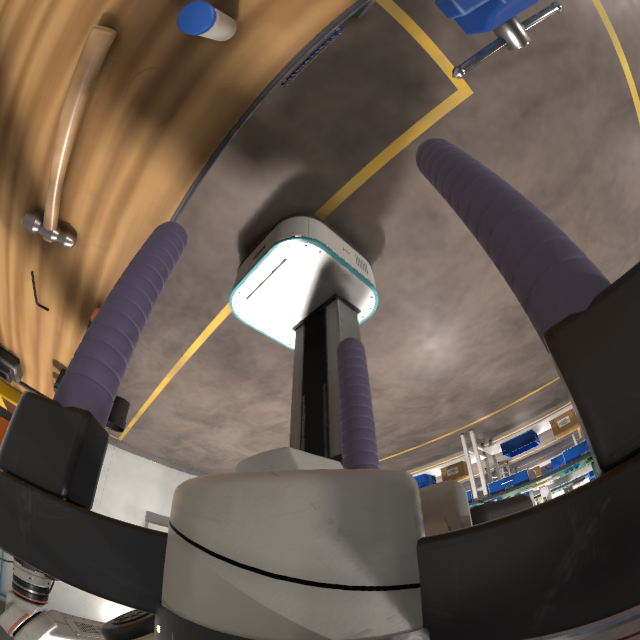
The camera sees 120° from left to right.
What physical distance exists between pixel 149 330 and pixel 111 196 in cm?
157.8

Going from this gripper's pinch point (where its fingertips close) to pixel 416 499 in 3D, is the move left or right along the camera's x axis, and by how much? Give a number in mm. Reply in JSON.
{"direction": "right", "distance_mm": 16}

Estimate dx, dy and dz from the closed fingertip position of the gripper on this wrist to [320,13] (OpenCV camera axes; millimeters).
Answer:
(2, -253, 43)

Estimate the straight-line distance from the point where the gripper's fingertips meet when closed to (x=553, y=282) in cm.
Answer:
10.9

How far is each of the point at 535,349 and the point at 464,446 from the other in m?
1.43

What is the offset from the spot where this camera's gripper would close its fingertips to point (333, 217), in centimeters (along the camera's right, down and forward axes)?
(5.6, -38.4, 105.2)

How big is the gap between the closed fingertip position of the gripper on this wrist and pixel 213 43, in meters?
0.26

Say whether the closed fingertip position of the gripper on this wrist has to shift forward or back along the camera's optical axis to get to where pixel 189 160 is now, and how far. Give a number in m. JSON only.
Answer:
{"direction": "forward", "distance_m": 0.150}

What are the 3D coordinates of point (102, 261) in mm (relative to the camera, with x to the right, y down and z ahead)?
(-330, -89, 375)

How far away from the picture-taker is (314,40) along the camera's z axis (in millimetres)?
204

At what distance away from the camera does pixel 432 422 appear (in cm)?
259.6

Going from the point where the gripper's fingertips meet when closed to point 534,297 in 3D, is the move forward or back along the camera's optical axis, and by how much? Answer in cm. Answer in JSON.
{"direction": "back", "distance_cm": 9.5}

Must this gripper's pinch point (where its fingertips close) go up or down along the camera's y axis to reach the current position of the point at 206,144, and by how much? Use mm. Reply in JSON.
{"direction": "up", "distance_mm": 158}

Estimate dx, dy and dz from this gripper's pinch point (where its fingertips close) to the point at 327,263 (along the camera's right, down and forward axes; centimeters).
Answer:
(2.8, -16.4, 90.6)

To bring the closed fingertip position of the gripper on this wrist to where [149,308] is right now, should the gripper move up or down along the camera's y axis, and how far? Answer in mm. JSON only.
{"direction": "down", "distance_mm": 28}

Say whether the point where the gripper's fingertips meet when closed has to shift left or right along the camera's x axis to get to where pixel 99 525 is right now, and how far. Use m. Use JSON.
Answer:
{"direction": "left", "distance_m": 0.041}

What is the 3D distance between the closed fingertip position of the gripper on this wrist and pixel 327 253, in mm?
899

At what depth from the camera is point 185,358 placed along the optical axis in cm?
185.5

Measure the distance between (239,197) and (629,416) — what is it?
1251mm

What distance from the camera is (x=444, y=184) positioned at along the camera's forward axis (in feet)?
0.25
